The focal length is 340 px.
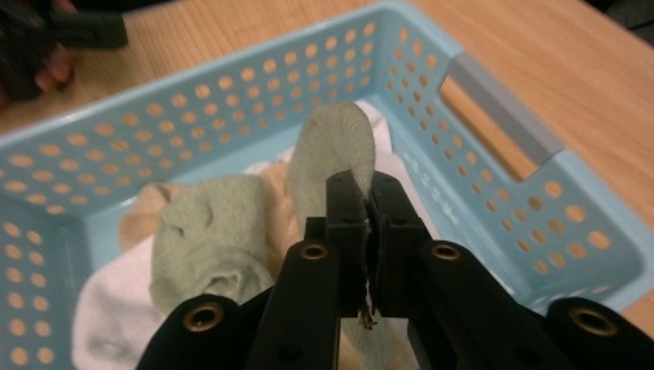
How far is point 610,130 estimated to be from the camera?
0.275 metres

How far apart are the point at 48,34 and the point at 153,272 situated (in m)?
0.172

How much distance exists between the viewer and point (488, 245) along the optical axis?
226 millimetres

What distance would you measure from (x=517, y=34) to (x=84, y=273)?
0.425 m

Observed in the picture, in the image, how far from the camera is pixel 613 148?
0.872ft

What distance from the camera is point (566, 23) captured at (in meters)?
0.342

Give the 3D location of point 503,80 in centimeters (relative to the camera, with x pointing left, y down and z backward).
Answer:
(-16.1, -9.4, -30.3)

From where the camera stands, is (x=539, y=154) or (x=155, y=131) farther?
(x=155, y=131)

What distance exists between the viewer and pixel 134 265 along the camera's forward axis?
0.196 meters

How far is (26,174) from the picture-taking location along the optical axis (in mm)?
192

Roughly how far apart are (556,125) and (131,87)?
37.1cm

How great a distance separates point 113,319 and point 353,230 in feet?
0.558

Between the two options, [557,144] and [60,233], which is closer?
[557,144]

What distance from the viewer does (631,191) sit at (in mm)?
247

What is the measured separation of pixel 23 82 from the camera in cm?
27.9

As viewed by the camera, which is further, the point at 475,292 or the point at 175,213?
the point at 175,213

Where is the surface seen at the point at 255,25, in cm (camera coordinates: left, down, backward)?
(7.3, -16.3, -34.1)
